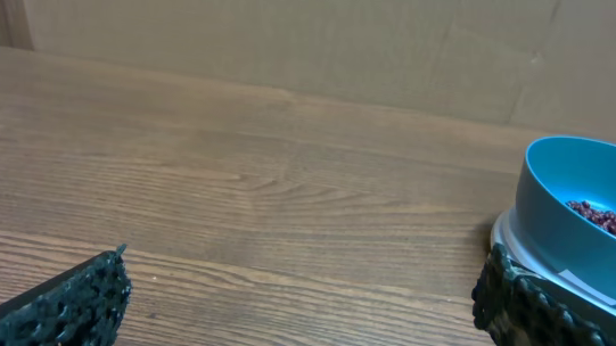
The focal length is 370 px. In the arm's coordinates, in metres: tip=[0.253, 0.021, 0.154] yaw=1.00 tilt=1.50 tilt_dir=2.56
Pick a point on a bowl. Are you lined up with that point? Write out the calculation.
Bowl: pixel (577, 169)
Spot straight below the gripper: below the image
Error right in the image ≈ 0.278 m
Error up in the image ≈ 0.232 m
Image right, in the arm's axes = (cos(yaw), sin(yaw)) = (cos(1.00), sin(1.00)) = (0.540, 0.841)
Image up, in the arm's axes = (-sin(yaw), cos(yaw)) = (-0.841, 0.540)
Move = error right × image right + error up × image up = 0.278 × (0.540, 0.841) + 0.232 × (-0.841, 0.540) = (-0.045, 0.359) m
Goal = tip + move = (0.253, 0.021) + (-0.045, 0.359) = (0.208, 0.380) m
Distance to move = √((-0.045)² + 0.359²) = 0.362 m
Lined up (within 0.02 m)? 0.362 ≥ 0.02, so no
